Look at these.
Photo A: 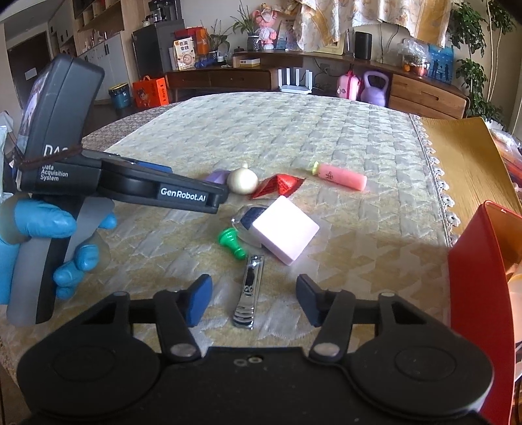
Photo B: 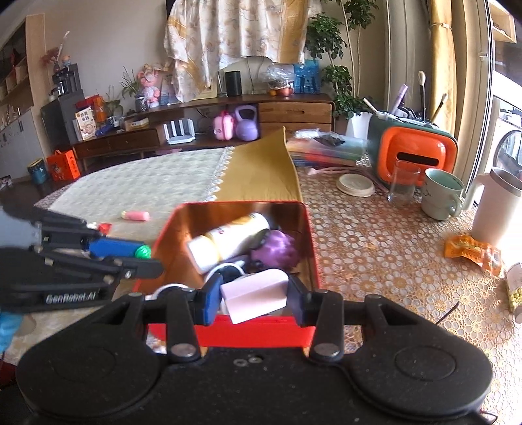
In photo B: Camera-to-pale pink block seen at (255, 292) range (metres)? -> 0.13 m
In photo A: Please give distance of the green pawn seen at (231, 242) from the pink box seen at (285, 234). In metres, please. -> 0.04 m
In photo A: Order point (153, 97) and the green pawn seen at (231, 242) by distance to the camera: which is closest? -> The green pawn seen at (231, 242)
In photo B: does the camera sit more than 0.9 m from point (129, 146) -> Yep
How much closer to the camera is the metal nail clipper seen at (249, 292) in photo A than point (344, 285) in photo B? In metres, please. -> 0.12 m
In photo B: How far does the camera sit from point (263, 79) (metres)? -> 1.72 m
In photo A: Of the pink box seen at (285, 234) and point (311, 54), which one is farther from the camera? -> Point (311, 54)
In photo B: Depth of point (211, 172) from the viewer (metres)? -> 0.57 m
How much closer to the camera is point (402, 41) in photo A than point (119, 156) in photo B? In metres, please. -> 0.98 m
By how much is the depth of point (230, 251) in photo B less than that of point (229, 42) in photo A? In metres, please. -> 1.48 m
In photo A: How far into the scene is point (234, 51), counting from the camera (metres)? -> 1.70 m
